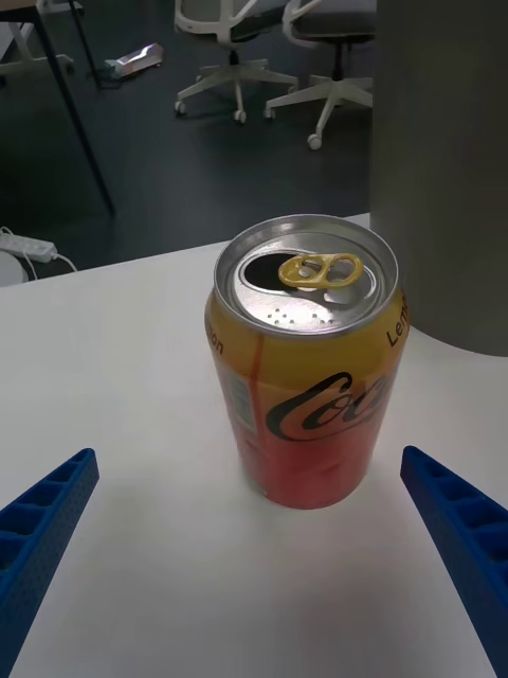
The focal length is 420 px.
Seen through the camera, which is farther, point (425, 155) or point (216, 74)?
point (216, 74)

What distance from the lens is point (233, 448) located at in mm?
219

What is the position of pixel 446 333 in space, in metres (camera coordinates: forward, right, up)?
(0.247, 0.116, 0.005)

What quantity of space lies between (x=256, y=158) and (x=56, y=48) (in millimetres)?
2478

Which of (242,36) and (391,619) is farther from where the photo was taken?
(242,36)

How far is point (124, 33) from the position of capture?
3444mm

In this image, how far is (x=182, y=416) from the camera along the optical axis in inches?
9.19

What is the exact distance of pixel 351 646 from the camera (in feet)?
0.531

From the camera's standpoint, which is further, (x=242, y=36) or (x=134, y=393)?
(x=242, y=36)

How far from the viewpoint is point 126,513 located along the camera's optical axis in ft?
0.662

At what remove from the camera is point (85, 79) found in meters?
2.807

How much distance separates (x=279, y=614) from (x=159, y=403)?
123 mm

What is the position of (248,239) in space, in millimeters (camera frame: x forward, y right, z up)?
(133, -1, 32)

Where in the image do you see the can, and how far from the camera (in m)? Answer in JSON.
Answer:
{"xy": [306, 371], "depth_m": 0.113}

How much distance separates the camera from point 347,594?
0.567 feet

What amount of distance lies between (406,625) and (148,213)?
170.6 centimetres

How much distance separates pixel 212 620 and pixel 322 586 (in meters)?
0.048

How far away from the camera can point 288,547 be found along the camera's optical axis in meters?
0.186
